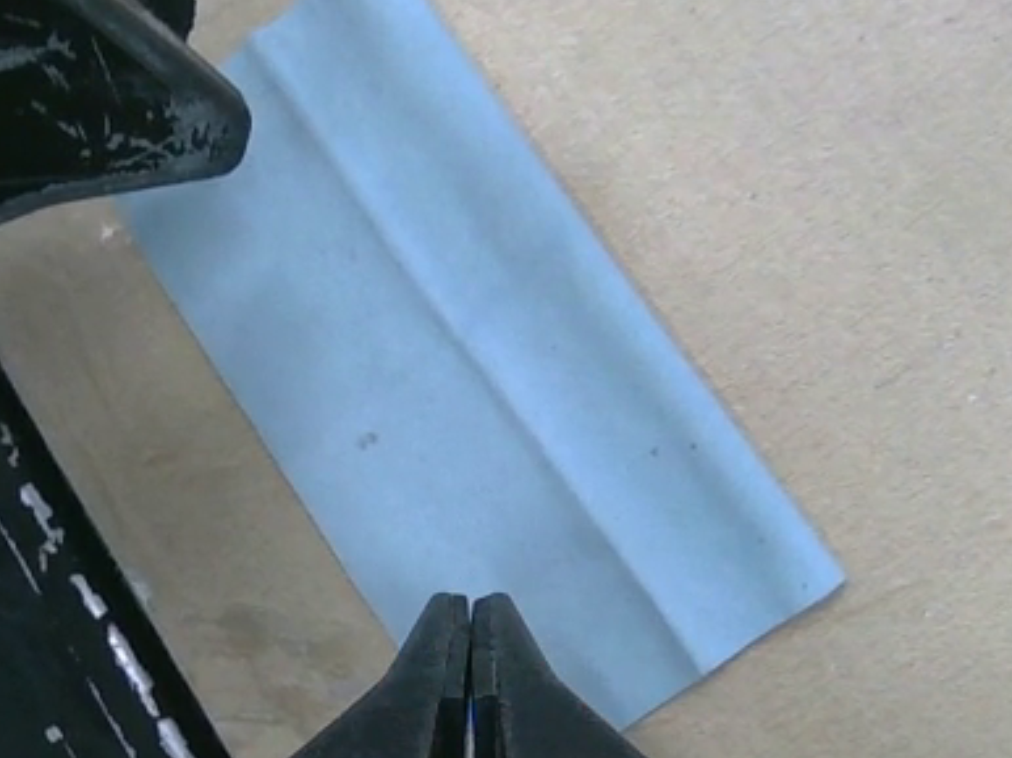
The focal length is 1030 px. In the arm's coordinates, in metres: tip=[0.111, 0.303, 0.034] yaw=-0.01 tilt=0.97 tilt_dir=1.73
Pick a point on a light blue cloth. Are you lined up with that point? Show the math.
Light blue cloth: at (481, 415)
Going straight down, the gripper lands at: (506, 609)
Offset right in the image ~ -0.004 m
Offset up in the image ~ 0.033 m
Image right, in the arm's axes = (cos(yaw), sin(yaw)) = (cos(-0.01), sin(-0.01)) = (1.000, -0.010)
Image up, in the arm's axes = (-sin(yaw), cos(yaw)) = (0.010, 1.000)
Move = offset right * image right + offset up * image up = -0.004 * (1.000, -0.010) + 0.033 * (0.010, 1.000) = (-0.004, 0.033) m
Goal = tip + move = (0.111, 0.303) + (-0.004, 0.033) = (0.107, 0.336) m
Length of the move = sqrt((-0.004)**2 + 0.033**2) = 0.033 m
Lined up (within 0.02 m)? 0.033 >= 0.02, so no
